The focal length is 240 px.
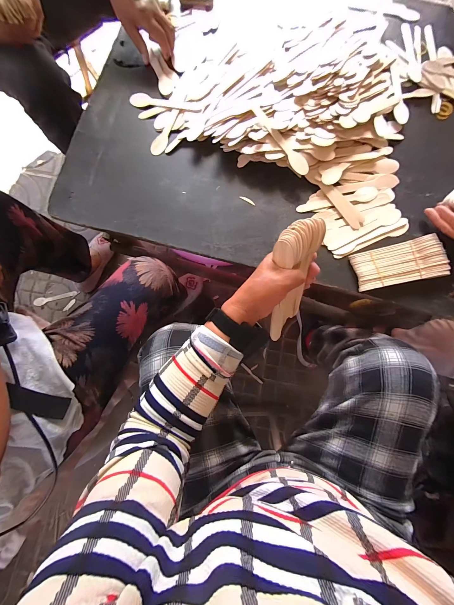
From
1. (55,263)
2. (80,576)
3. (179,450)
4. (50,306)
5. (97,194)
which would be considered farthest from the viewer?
(50,306)

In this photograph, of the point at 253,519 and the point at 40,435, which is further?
the point at 40,435

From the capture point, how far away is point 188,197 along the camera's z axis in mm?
462

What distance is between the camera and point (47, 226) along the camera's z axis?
58.3 cm

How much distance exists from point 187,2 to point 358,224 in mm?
619

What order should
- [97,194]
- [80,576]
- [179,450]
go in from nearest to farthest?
[80,576]
[179,450]
[97,194]

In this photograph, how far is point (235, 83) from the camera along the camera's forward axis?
47.2cm

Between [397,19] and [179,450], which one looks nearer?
[179,450]

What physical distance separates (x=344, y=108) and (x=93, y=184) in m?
0.494

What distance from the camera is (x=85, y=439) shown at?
51.6 centimetres

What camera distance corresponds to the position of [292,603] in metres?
0.130

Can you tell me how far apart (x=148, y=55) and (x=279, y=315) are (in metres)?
0.611

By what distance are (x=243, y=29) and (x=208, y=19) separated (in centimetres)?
8.4

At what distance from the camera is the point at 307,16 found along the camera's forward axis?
0.511m

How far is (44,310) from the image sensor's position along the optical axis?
86.5 cm

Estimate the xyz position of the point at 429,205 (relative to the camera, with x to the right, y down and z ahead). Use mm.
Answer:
(390, -187, 455)

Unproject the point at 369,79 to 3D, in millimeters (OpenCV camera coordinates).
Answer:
(275, -429, 456)

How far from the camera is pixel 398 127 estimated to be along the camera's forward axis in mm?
475

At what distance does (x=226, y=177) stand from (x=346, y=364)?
41.9 cm

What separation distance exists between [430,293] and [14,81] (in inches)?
37.00

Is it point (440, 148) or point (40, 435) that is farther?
point (440, 148)

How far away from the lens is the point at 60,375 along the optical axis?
1.226ft

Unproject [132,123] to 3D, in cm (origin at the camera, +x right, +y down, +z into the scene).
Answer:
(-19.4, -36.7, 48.6)
